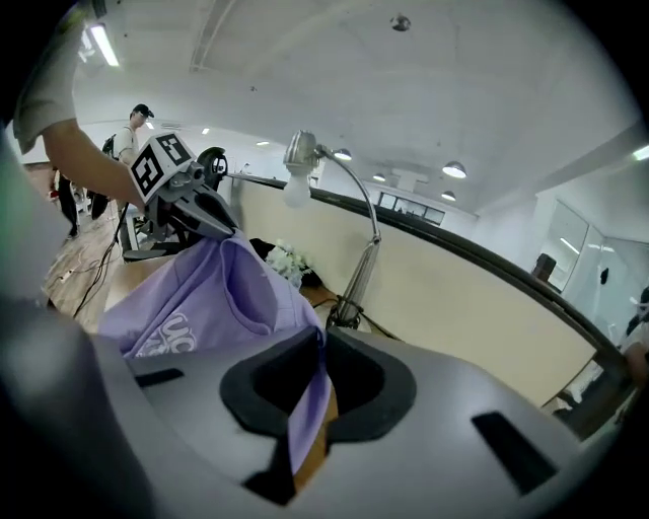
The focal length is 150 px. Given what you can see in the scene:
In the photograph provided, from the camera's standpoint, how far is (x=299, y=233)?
534mm

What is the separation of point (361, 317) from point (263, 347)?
0.338 meters

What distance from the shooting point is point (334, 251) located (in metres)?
0.446

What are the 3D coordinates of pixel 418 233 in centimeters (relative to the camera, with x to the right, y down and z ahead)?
(20.5, -4.2, 29.9)

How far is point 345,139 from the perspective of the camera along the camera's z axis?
406.4 cm

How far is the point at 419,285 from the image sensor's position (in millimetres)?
304

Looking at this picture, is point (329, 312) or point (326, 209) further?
point (326, 209)

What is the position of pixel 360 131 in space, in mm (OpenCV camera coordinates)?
(1007, -3317, 3457)

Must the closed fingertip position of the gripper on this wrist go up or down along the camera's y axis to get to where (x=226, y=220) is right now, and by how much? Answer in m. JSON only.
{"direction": "up", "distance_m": 0.107}

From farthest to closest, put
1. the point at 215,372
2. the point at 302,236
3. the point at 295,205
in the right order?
1. the point at 302,236
2. the point at 295,205
3. the point at 215,372

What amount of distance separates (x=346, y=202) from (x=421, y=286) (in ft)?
0.960

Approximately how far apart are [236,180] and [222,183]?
0.392 meters

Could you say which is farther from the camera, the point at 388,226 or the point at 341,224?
the point at 341,224

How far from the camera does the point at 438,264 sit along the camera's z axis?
27.4 centimetres

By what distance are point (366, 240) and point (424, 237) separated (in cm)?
13.7

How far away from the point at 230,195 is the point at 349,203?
995 millimetres

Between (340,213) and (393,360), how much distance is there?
393 millimetres

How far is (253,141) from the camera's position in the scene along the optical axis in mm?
3679

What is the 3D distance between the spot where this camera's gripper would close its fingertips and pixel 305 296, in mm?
325

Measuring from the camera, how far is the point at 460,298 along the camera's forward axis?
0.247 meters

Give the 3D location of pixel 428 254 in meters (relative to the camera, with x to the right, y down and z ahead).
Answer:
(0.222, 0.004, 0.287)

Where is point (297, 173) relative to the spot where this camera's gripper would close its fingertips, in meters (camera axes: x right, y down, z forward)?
(-0.034, -0.179, 0.118)

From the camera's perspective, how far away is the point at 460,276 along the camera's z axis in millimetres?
246

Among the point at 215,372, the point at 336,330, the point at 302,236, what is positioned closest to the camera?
the point at 215,372

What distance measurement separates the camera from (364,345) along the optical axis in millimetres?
77

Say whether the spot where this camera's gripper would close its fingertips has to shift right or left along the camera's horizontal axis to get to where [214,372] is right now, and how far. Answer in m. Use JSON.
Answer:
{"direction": "left", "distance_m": 0.037}

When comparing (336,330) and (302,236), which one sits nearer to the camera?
(336,330)
